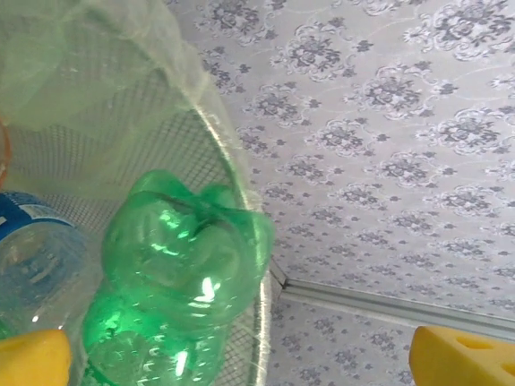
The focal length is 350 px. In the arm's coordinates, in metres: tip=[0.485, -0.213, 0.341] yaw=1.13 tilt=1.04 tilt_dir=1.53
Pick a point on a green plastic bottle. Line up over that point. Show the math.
Green plastic bottle: pixel (185, 259)
Where the gripper would land: (109, 308)
Gap right in the image: about 0.010 m
Gap up in the image: about 0.018 m
Image right, in the arm's axes = (cos(yaw), sin(yaw)) = (cos(1.13), sin(1.13)) = (0.427, 0.904)
Image up, in the arm's axes = (-sin(yaw), cos(yaw)) = (-0.904, 0.427)
Move = gap right * image right + gap up * image up = 0.010 * (0.427, 0.904) + 0.018 * (-0.904, 0.427) = (-0.012, 0.017) m
Target = tip + move = (0.485, -0.213) + (-0.012, 0.017) = (0.473, -0.196) m
Distance to move = sqrt((-0.012)^2 + 0.017^2) = 0.021 m
Already lined up (within 0.02 m)? 0.021 >= 0.02, so no
